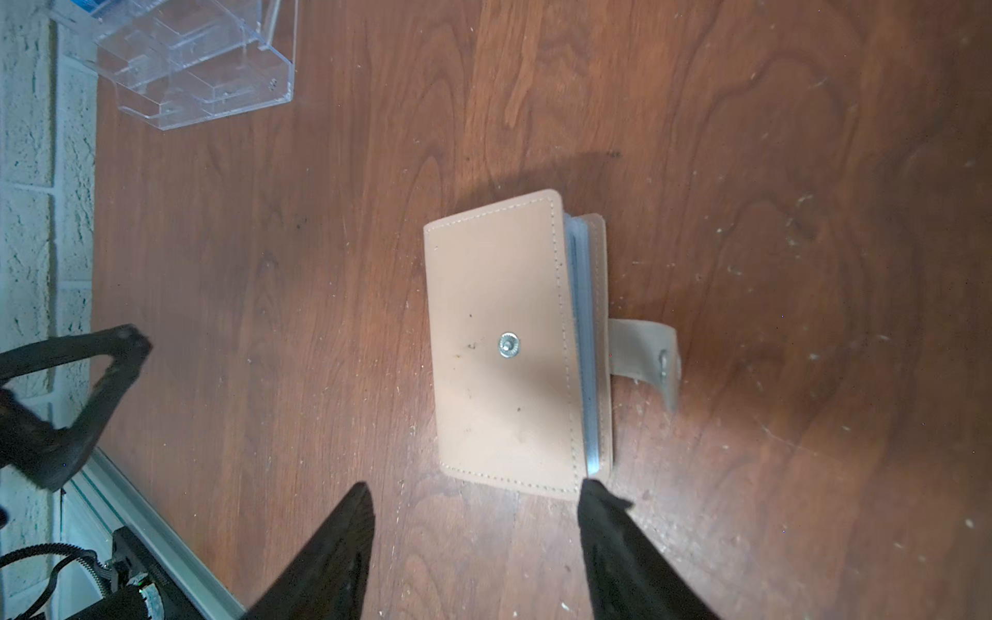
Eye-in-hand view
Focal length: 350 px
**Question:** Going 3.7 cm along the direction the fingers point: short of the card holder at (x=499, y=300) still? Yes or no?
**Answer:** yes

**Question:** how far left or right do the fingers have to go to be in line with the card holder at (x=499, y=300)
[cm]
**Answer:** 0.7 cm to the right

